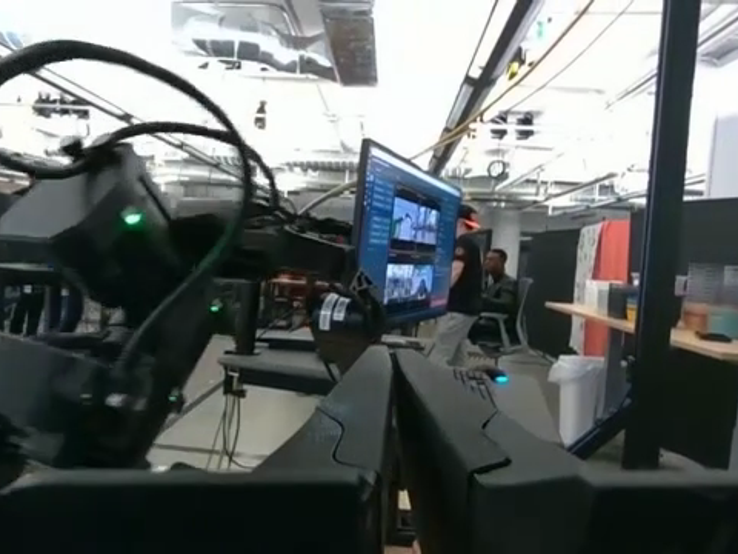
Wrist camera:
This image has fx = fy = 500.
**Question:** The surface at (x=518, y=116) is how far from the camera in feet?
**Answer:** 16.1 ft.

**Question:** What distance separates the surface at (x=111, y=516) from the surface at (x=615, y=340) in feet?
**Answer:** It comes to 12.1 ft.

**Question:** Quick check: how far is the surface at (x=518, y=116) from the surface at (x=511, y=217) in feet?
**Answer:** They're about 3.3 ft apart.

**Question:** Please tell me the depth of the surface at (x=511, y=217) as seen from the camera. (Unit: feet)
**Answer:** 16.9 ft.

